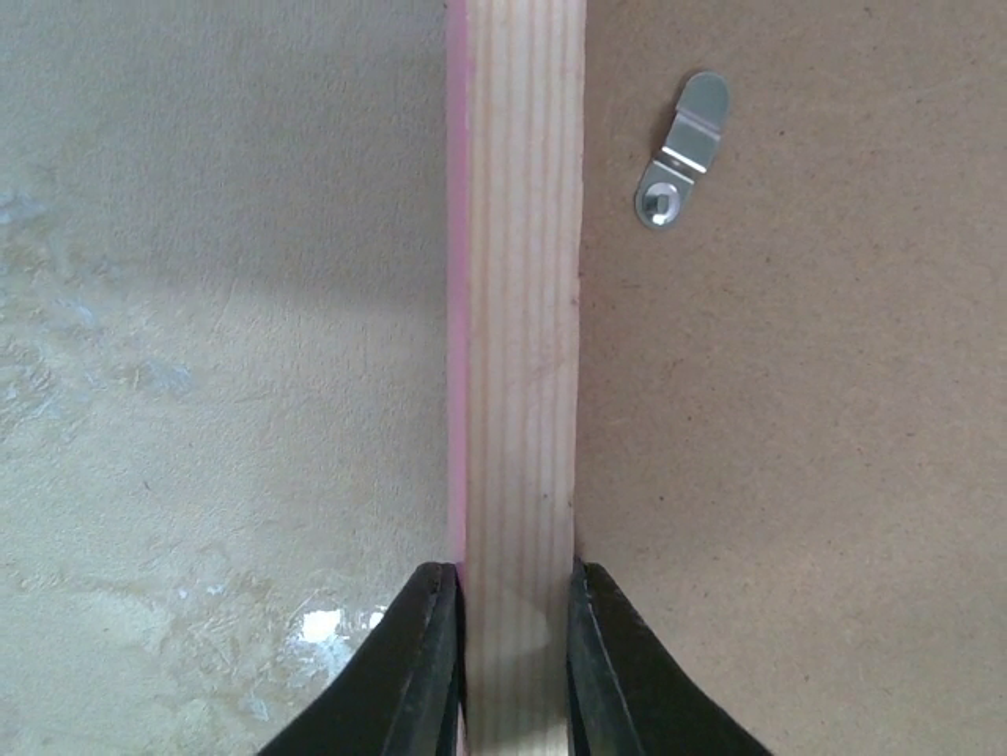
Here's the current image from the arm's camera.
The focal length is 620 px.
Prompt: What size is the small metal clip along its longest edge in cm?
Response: 4.2 centimeters.

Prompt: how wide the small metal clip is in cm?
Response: 1.3 centimeters.

